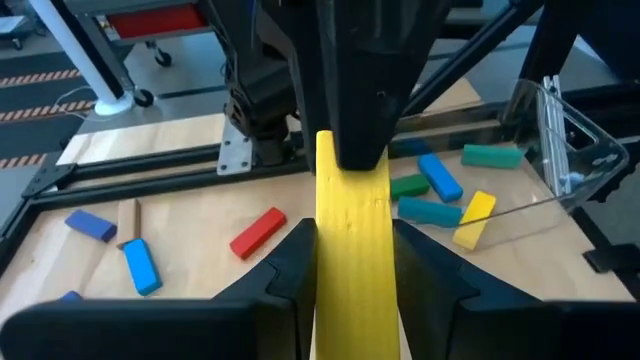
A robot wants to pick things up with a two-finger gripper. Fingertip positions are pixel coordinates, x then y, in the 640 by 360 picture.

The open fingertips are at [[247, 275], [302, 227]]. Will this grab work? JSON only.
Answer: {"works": false, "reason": "misses"}

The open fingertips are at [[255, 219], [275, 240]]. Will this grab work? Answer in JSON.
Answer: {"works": true}

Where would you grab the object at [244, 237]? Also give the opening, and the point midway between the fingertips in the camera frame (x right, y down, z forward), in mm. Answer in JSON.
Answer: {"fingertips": [[242, 223], [273, 250]], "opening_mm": 62, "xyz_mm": [-83, 68, 413]}

